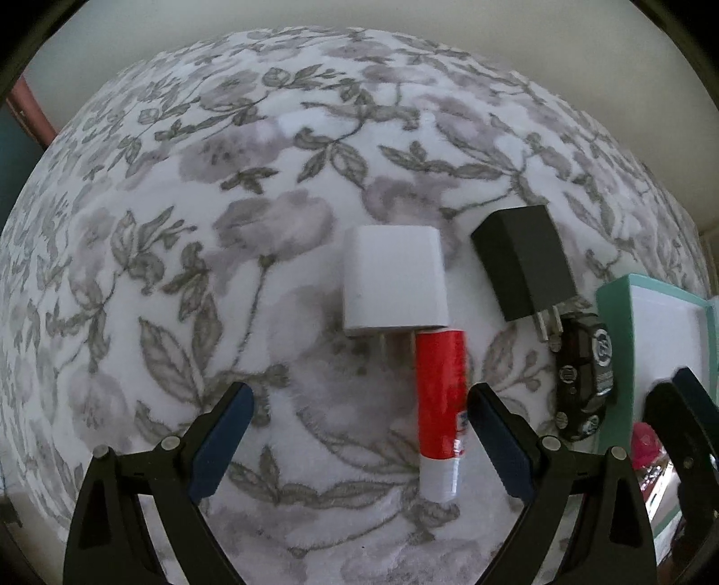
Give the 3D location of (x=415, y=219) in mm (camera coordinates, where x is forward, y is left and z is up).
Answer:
(138, -30, 47)

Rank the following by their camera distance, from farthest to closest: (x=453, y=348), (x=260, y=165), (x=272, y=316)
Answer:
(x=260, y=165) > (x=272, y=316) > (x=453, y=348)

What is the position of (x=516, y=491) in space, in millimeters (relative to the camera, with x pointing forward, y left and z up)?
(62, -49, -57)

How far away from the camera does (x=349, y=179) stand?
0.14 m

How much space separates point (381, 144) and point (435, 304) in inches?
4.51

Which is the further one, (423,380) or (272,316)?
(272,316)

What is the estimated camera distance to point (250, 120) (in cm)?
15.6

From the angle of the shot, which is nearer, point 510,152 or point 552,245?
point 552,245

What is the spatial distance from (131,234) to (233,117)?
11.5 cm

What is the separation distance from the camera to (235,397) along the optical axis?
0.09m

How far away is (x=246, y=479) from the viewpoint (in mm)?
103

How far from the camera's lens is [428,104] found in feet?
0.54

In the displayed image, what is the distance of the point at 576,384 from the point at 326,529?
0.14 m

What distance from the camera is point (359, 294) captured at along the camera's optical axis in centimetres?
10.0

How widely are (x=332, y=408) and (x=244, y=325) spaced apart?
5.5 centimetres

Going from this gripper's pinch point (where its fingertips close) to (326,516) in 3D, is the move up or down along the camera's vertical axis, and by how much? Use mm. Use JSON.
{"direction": "down", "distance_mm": 60}

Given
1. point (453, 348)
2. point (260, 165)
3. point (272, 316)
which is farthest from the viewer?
point (260, 165)

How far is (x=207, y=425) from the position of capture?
7.6cm

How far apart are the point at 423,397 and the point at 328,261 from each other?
0.245ft

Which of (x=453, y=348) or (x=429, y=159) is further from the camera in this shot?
(x=429, y=159)

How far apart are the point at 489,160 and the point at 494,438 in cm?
16.6

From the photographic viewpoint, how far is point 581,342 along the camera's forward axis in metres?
0.10

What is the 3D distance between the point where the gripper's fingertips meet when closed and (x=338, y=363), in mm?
19

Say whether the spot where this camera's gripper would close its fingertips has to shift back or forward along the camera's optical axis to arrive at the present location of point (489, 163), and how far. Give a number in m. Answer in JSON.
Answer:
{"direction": "forward", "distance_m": 0.020}

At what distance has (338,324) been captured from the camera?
0.12 metres

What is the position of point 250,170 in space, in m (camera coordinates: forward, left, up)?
(0.143, 0.066, 0.084)

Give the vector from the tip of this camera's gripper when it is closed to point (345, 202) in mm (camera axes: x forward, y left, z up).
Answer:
(8, 6, 91)
